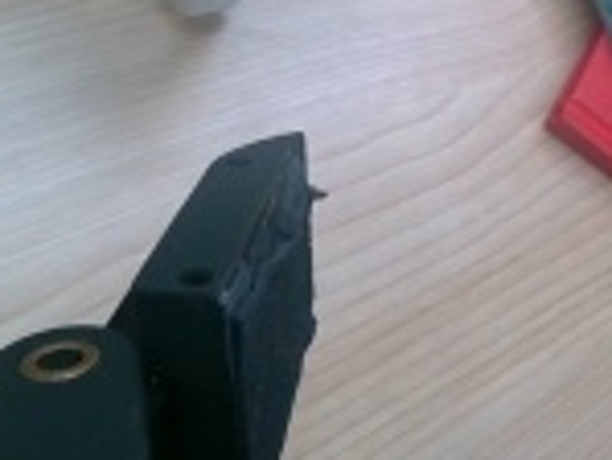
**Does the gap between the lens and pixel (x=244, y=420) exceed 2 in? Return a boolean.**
true

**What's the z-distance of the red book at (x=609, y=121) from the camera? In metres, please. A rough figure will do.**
0.26

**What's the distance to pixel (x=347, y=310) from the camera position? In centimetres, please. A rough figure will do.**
23

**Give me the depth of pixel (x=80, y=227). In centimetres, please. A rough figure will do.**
22

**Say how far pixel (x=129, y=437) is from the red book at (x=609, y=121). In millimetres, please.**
225

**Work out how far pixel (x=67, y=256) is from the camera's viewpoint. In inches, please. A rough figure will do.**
9

